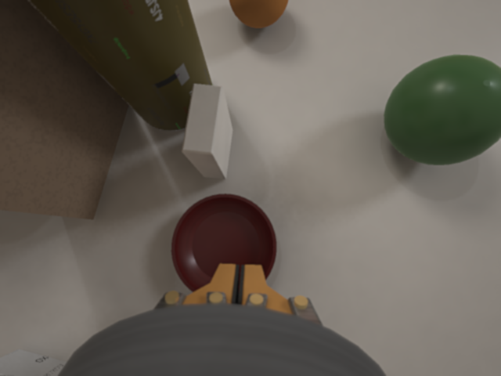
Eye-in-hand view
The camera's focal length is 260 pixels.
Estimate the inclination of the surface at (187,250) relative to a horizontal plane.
42°

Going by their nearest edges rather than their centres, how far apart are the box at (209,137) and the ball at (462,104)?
88 millimetres

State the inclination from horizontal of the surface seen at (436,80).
37°

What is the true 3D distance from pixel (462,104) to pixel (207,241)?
145 millimetres

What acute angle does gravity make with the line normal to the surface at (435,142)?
63°

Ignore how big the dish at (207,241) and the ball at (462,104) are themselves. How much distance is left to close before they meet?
82 millimetres

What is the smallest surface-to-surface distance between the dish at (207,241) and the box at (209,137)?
11 millimetres

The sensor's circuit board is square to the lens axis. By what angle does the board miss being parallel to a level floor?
11°

